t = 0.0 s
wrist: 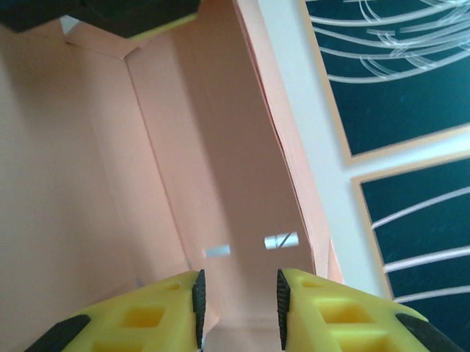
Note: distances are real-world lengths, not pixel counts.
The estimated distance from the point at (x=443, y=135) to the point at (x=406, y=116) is 5.5 cm.
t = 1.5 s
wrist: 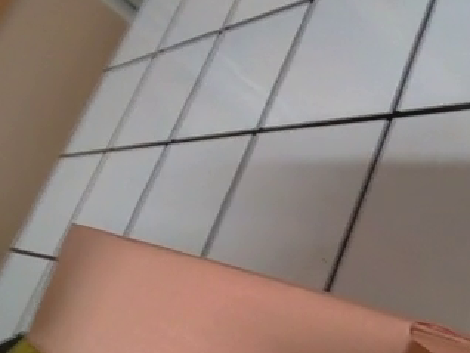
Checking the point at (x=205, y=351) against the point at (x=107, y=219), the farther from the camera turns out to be the point at (x=107, y=219).
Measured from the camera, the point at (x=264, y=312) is 10.4 cm away.
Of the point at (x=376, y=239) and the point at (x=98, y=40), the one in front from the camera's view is the point at (x=376, y=239).
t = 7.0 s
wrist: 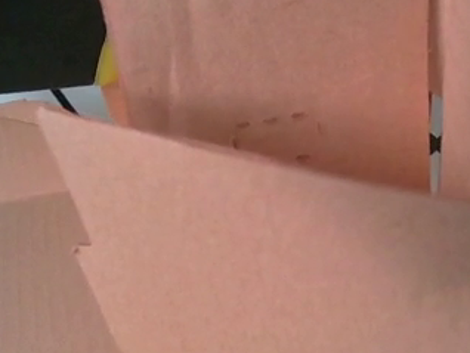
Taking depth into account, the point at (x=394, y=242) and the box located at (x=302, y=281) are 1.1 cm apart.
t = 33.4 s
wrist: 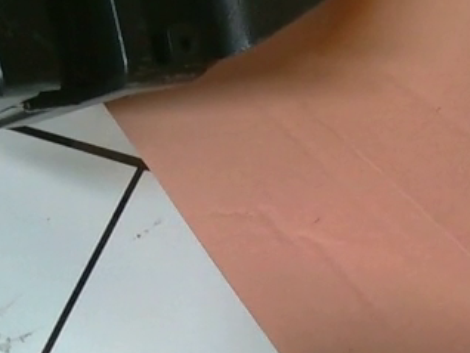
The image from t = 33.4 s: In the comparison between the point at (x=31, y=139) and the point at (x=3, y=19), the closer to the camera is the point at (x=3, y=19).
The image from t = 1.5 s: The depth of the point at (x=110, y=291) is 15.0 cm.
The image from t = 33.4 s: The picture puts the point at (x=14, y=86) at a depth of 9.5 cm.
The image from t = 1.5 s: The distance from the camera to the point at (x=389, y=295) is 21.8 cm.
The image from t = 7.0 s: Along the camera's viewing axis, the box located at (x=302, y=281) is 5.5 cm out.
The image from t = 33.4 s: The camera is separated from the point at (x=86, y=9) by 10.1 cm.
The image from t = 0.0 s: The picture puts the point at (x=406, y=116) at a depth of 42.2 cm.
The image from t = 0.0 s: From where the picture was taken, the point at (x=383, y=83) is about 42.7 cm away.
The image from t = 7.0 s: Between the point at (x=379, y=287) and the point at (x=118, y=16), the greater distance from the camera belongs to the point at (x=118, y=16).
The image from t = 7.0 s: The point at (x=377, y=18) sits 7.7 cm from the camera.
